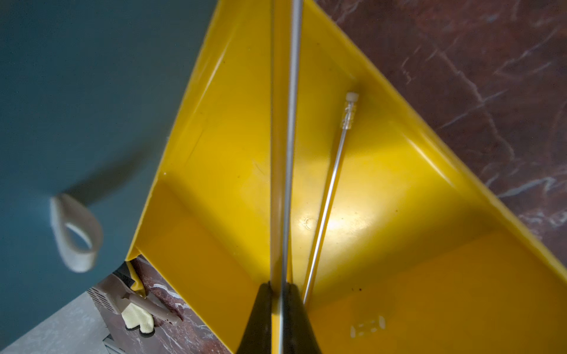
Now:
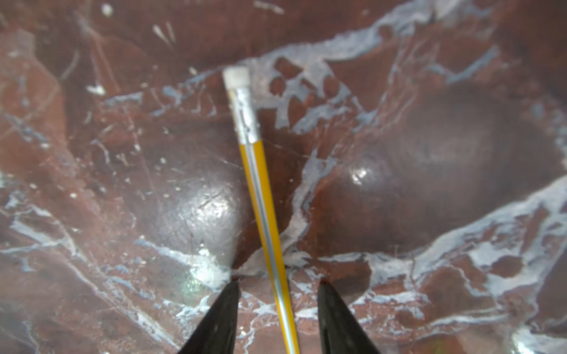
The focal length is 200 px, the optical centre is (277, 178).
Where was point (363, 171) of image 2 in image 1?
out of view
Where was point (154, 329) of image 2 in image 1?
out of view
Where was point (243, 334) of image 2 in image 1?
out of view
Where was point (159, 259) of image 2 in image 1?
out of view
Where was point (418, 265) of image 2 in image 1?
out of view
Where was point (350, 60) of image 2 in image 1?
out of view
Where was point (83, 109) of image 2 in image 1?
out of view
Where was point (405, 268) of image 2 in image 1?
out of view
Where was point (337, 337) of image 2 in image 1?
on the gripper
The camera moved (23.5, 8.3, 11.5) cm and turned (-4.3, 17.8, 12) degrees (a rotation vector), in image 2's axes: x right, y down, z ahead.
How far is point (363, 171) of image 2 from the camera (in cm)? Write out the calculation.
Same point in image 1: out of view, so can't triangulate
Depth: about 6.9 cm
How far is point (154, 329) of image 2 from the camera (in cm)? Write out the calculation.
Same point in image 1: out of view, so can't triangulate
Depth: about 11.4 cm
